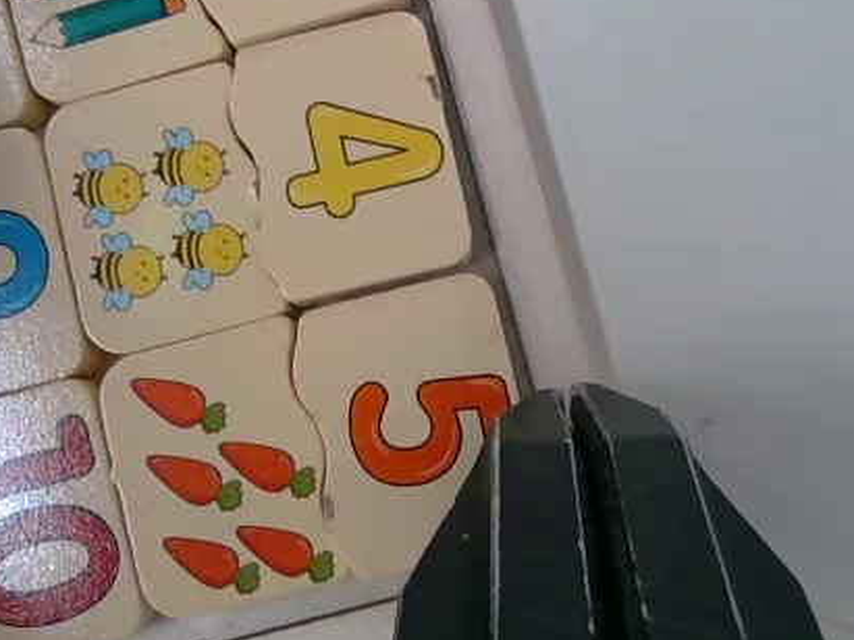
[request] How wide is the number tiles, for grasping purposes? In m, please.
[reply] 0.026 m.
